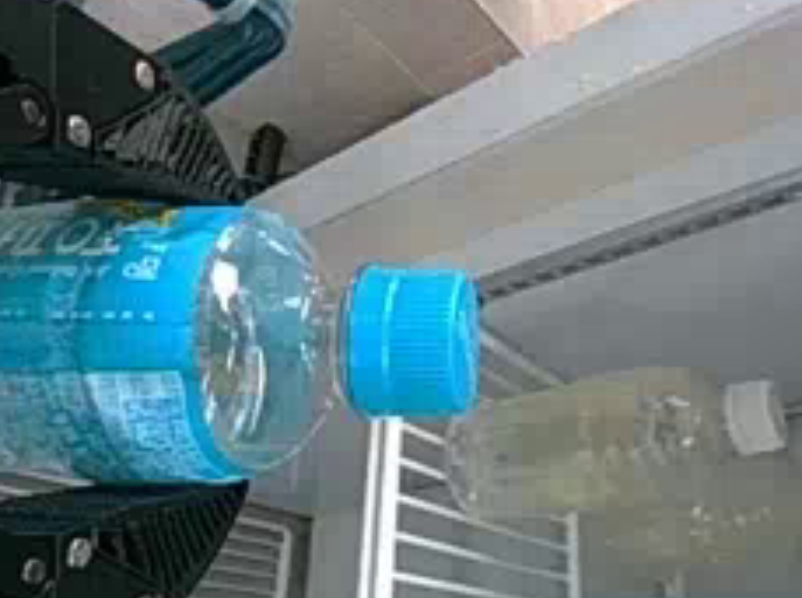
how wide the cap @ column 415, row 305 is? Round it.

3 cm.

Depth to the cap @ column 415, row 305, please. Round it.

16 cm.

